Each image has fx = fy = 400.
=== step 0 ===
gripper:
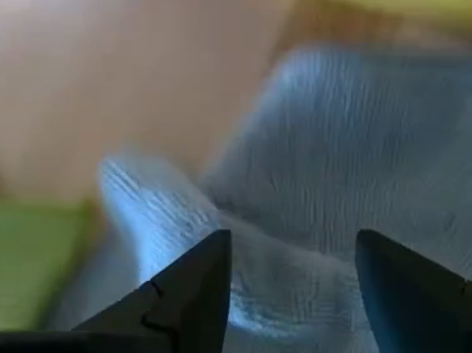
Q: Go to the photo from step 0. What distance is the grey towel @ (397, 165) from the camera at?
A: 14.5 cm
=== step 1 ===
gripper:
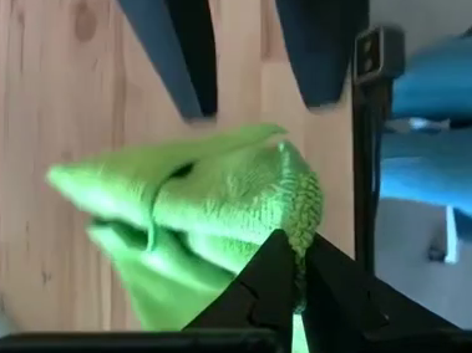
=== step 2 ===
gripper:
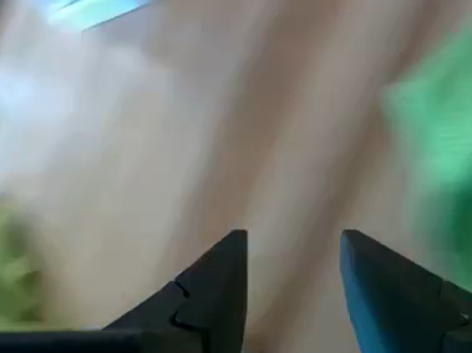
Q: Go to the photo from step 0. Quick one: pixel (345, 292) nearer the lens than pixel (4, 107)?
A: yes
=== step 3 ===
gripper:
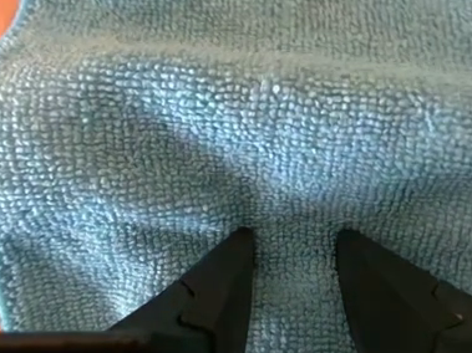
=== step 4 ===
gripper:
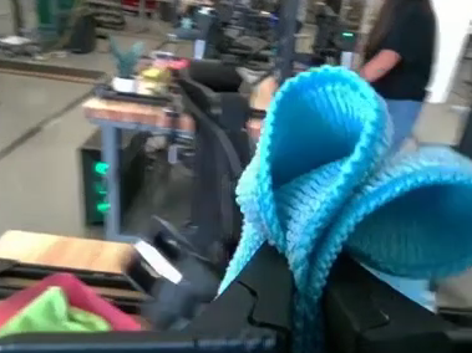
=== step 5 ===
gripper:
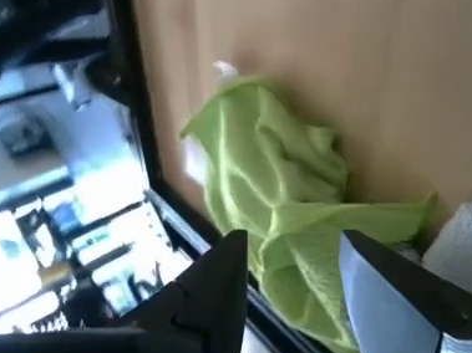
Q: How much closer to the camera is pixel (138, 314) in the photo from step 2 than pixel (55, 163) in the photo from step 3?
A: 3.6 cm
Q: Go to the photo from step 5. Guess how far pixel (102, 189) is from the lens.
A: 410.4 cm
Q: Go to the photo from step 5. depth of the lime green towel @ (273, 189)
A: 23.1 cm
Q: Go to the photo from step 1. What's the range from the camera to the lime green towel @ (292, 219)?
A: 10.7 cm
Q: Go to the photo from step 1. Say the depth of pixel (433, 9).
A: 132.6 cm
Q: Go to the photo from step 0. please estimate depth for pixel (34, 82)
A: 19.1 cm
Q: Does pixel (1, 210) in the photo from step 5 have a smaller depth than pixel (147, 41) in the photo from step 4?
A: yes
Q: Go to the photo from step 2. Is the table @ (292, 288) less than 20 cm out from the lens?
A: yes
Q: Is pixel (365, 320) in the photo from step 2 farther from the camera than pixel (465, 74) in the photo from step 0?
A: no
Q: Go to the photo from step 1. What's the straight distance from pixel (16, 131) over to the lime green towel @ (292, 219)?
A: 30.3 cm
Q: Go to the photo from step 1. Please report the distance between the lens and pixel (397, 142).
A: 64.4 cm
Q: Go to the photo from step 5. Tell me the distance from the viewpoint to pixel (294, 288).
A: 28.0 cm
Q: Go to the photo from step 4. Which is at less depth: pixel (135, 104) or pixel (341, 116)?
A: pixel (341, 116)
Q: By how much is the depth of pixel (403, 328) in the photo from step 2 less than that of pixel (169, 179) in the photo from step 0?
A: 9.4 cm
